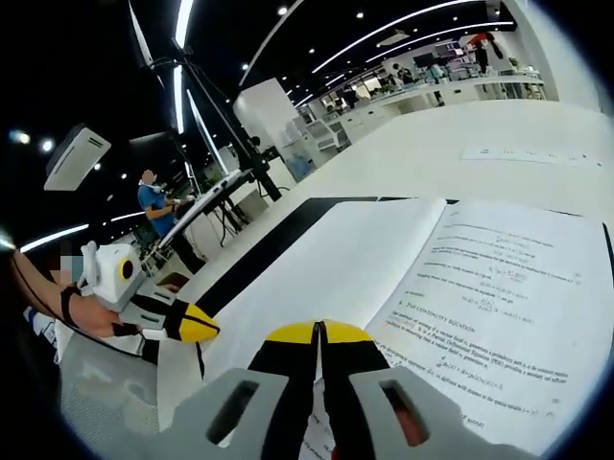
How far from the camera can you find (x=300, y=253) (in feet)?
0.850

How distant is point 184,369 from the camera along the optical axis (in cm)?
17.8

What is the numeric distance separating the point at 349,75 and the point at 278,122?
2857mm

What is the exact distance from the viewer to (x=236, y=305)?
236 mm

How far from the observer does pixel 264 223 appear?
446 millimetres

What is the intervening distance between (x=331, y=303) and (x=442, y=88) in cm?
230.3

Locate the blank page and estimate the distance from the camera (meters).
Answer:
(326, 264), 0.210 meters

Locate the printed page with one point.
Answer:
[499, 288]

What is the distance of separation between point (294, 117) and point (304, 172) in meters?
1.533

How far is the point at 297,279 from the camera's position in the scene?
215 millimetres

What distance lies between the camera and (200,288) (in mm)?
353

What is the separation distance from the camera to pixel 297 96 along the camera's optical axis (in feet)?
15.018

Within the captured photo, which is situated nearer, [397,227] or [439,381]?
[439,381]

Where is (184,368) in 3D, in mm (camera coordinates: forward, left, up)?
(180, 169, -174)

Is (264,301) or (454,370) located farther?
(264,301)

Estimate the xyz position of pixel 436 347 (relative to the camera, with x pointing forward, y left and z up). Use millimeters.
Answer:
(85, -68, -63)

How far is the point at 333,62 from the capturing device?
414.1 cm

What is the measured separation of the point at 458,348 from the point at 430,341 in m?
0.018

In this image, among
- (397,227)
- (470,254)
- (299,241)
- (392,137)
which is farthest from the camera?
(392,137)
